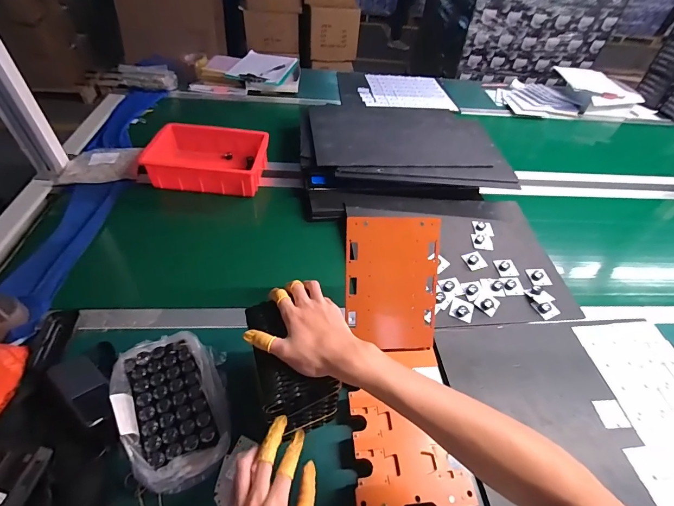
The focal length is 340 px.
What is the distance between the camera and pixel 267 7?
2.110 m

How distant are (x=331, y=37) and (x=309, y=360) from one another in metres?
2.384

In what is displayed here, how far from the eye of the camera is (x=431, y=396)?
360 millimetres

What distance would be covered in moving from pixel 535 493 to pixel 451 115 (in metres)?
1.044

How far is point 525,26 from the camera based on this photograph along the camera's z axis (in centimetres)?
191.1

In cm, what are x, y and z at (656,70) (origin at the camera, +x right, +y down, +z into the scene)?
(129.0, -73.4, 136.8)

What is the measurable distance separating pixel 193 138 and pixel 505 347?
93.8cm

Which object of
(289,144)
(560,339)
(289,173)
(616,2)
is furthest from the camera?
(616,2)

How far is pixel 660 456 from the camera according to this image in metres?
0.538

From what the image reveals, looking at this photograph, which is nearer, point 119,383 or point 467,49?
point 119,383

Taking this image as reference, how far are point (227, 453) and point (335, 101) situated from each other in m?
1.111

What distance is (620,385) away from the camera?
24.12 inches

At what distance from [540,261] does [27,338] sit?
3.391 feet

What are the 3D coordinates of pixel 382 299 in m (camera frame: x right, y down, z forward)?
(0.078, 0.079, 0.579)

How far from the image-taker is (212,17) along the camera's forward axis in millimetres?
2218

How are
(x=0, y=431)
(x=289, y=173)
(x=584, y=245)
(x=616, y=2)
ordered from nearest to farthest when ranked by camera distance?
(x=0, y=431), (x=289, y=173), (x=584, y=245), (x=616, y=2)

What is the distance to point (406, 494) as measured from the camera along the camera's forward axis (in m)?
0.470

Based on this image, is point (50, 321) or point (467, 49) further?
point (467, 49)

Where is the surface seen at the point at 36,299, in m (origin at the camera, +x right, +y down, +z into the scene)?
(-0.570, 0.089, 0.643)

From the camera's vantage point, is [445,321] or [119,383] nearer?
[119,383]

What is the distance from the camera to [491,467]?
33.4 centimetres

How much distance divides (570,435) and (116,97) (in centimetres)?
150.9

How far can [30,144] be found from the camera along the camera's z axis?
829 millimetres
